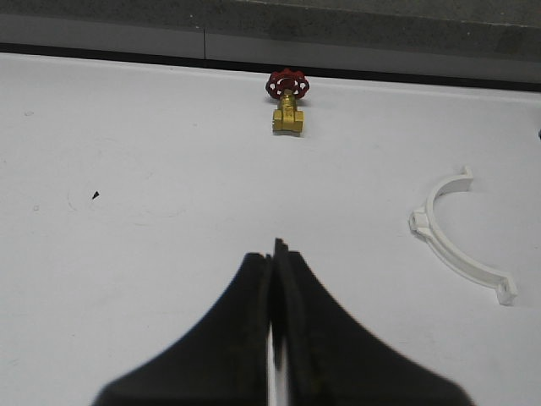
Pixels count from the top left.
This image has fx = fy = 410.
Comparing the point at <402, 240> with the point at <72, 283>, the object at greater depth is the point at <402, 240>.
Of the point at <390, 272> and the point at <361, 63>, the one nearer the lens is the point at <390, 272>.
The z-distance from the camera to the point at <29, 278> is 335 mm.
As far as I can tell, the point at <48, 346> is 302 mm from the camera.
Measured from the camera, the point at <365, 249> is 383 mm away.
